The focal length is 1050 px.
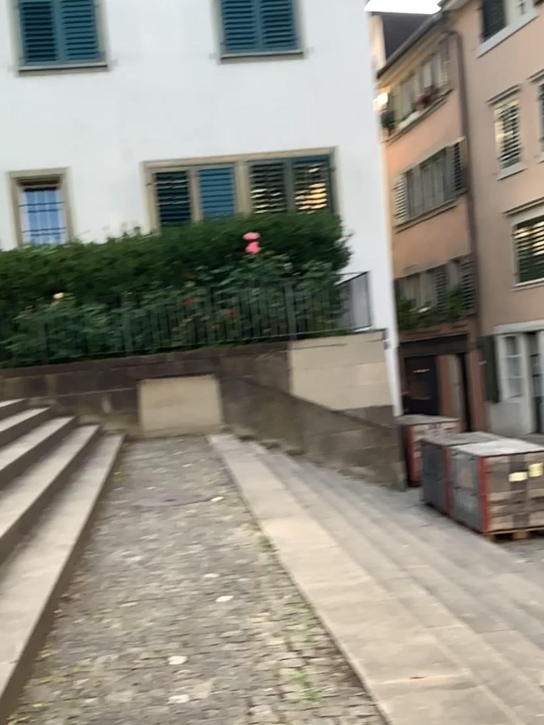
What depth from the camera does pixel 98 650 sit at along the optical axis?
154 inches

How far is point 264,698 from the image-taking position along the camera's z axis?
3.26 metres

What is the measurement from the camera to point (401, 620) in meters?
4.07

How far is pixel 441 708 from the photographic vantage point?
10.1 ft

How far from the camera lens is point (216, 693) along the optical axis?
3.33 metres

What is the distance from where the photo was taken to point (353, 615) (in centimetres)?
416

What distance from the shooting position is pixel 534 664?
12.4 ft
